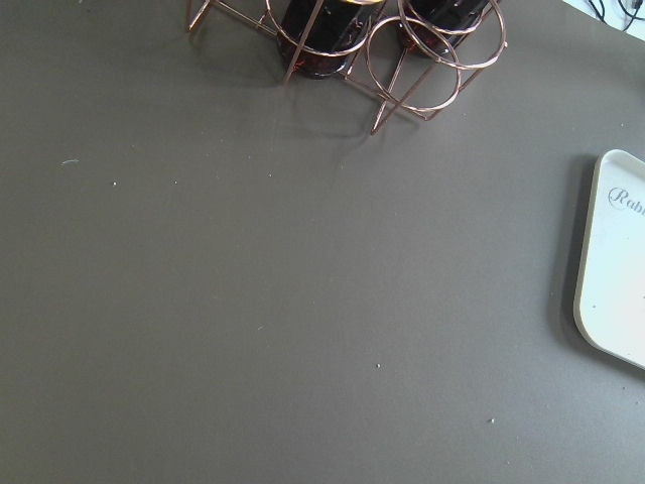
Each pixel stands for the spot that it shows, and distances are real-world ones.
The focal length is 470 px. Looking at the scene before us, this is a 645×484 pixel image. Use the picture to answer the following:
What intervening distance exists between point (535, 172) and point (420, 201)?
0.140 meters

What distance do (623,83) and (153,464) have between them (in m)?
0.622

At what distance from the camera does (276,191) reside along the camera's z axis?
0.381 meters

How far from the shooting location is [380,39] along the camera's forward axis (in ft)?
1.476

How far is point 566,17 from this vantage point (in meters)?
0.544

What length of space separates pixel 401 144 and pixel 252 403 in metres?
0.257

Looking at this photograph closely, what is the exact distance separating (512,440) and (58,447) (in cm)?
34.4

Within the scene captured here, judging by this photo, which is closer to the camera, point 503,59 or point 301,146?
point 301,146

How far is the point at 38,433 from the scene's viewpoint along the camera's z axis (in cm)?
29.3

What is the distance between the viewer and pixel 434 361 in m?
0.390

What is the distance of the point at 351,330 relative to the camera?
0.374 metres

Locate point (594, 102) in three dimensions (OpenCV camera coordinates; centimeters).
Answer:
(30.5, -16.0, 52.5)

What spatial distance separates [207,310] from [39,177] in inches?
5.86

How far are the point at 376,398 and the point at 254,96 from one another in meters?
0.266

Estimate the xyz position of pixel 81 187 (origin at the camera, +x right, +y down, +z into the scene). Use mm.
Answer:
(-173, -41, 335)

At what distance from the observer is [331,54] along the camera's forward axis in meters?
0.362

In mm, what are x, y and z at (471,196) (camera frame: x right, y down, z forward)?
(139, -46, 442)

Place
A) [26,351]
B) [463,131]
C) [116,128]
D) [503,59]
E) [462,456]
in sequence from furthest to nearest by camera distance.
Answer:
[503,59] → [463,131] → [462,456] → [116,128] → [26,351]

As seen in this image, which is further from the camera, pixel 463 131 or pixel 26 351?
pixel 463 131

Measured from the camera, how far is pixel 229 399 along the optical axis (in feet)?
1.094

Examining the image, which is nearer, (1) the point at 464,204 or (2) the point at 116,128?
(2) the point at 116,128

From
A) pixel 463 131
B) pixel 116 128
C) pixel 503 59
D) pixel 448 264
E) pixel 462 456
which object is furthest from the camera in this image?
pixel 503 59

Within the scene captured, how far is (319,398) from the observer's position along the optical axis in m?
0.353
